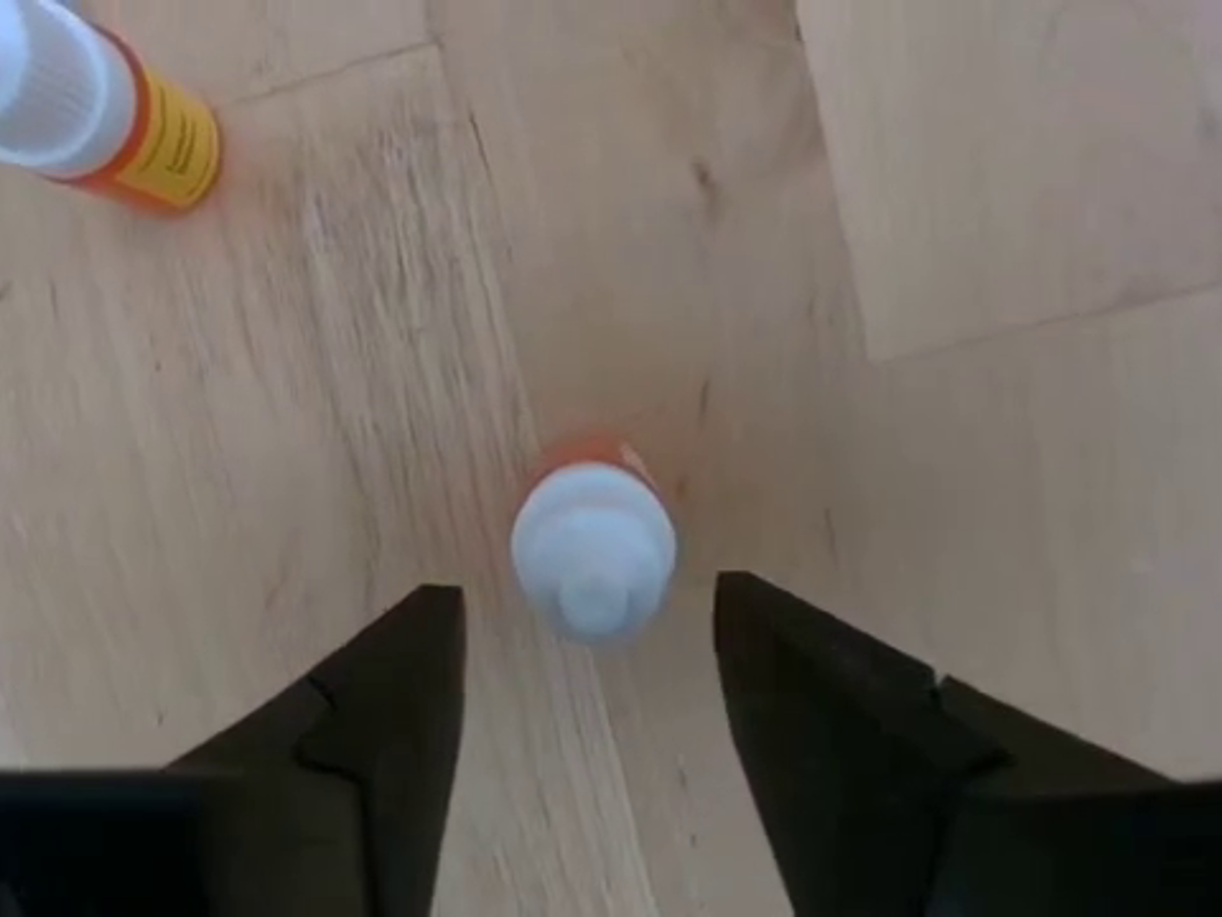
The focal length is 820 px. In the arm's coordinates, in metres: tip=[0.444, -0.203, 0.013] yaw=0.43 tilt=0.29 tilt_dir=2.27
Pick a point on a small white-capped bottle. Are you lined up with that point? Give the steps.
Small white-capped bottle: pixel (591, 546)
Going straight down, the gripper lands at: (592, 604)
Gap right in the picture ≈ -0.001 m
Gap up in the picture ≈ 0.012 m
Picture right, in the arm's axes = (cos(yaw), sin(yaw)) = (cos(0.43), sin(0.43)) = (0.909, 0.417)
Picture up, in the arm's axes = (-sin(yaw), cos(yaw)) = (-0.417, 0.909)
Move = gap right × picture right + gap up × picture up = -0.001 × (0.909, 0.417) + 0.012 × (-0.417, 0.909) = (-0.006, 0.010) m
Goal = tip + move = (0.444, -0.203) + (-0.006, 0.010) = (0.438, -0.193) m
Length of the move = √((-0.006)² + 0.010²) = 0.012 m
Lined up (within 0.02 m)? 0.012 < 0.02, so yes
